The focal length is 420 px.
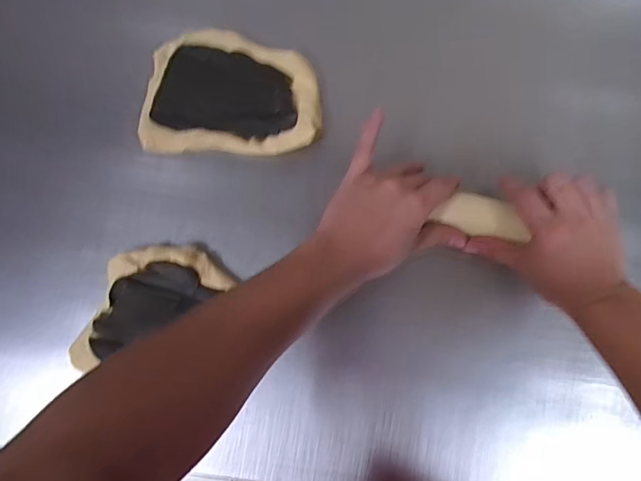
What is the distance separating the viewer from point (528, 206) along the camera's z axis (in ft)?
1.214

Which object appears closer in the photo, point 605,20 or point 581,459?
point 581,459

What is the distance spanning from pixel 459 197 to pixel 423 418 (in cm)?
23.7

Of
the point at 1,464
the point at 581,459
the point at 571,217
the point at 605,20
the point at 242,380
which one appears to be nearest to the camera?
the point at 1,464

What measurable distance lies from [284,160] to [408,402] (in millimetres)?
293

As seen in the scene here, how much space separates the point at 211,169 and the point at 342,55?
0.657 ft

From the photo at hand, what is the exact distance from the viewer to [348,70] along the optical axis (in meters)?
0.482

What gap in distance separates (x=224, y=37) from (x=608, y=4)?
452 mm

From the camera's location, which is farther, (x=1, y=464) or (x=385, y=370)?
(x=385, y=370)

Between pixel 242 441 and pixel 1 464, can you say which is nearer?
pixel 1 464

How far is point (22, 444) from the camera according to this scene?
222 mm

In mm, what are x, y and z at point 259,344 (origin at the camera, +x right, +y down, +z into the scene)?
(-42, 73, 300)

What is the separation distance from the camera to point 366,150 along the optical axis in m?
0.386

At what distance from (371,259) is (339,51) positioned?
0.266 m

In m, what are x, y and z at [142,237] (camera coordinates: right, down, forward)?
(-0.192, -0.003, 0.475)

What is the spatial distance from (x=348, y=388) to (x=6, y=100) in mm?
425

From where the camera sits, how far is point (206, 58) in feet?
1.561

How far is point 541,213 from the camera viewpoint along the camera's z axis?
14.32 inches

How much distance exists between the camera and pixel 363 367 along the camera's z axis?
0.438 metres

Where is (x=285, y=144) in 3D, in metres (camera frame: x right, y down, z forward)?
(-0.036, -0.104, 0.455)

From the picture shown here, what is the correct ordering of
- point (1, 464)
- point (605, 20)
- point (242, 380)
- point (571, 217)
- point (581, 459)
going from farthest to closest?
1. point (605, 20)
2. point (581, 459)
3. point (571, 217)
4. point (242, 380)
5. point (1, 464)

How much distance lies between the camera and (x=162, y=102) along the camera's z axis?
1.564ft

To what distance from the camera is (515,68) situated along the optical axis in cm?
48.8
